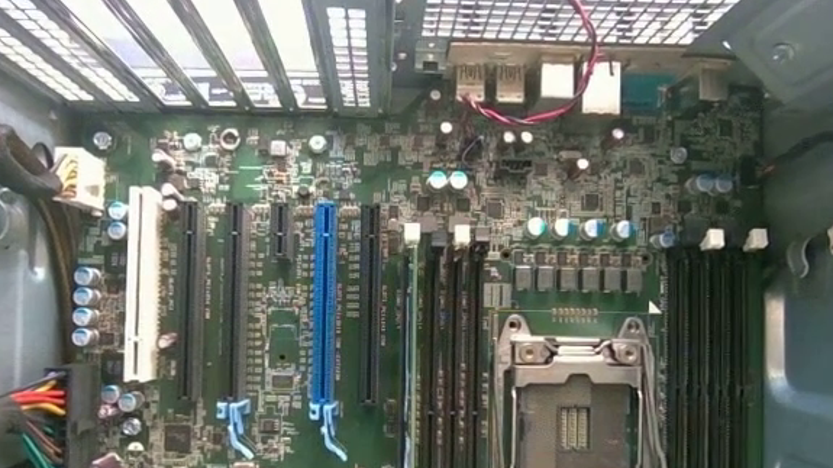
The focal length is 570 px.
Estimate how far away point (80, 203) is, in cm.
24.7
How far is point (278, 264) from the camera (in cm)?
26.7
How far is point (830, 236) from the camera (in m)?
0.234
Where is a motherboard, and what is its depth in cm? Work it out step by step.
Position in the image: (425, 306)
Opposite edges: (100, 370), (758, 364)
Span in pixels = sqrt((758 - 100)**2 + (370 - 364)**2) = 658 px
True span ~ 30.9 cm
Distance = focal length * true span / span in pixels = 570 * 30.9 / 658 = 26.8 cm
